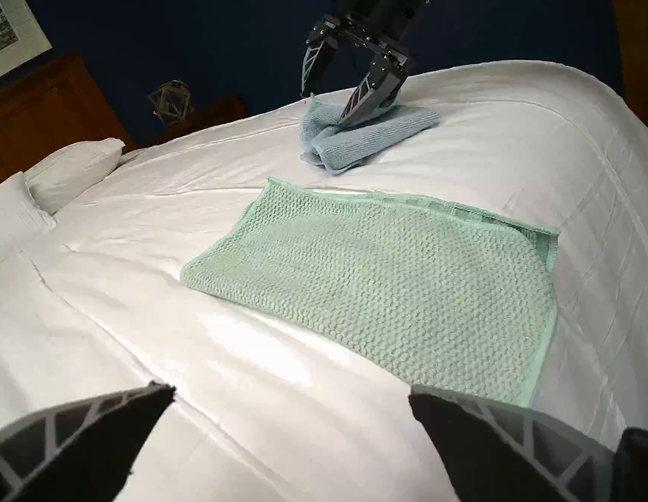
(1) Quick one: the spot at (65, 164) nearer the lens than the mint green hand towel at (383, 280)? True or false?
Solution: False
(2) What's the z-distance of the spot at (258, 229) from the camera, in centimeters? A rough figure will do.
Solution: Depth: 34cm.
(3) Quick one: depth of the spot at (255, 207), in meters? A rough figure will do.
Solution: It's roughly 0.36m from the lens.
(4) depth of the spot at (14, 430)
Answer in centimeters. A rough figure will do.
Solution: Somewhere near 6cm.
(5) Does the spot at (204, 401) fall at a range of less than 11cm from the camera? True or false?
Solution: False
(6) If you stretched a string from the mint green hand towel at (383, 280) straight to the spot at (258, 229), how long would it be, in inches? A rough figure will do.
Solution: Roughly 6in.
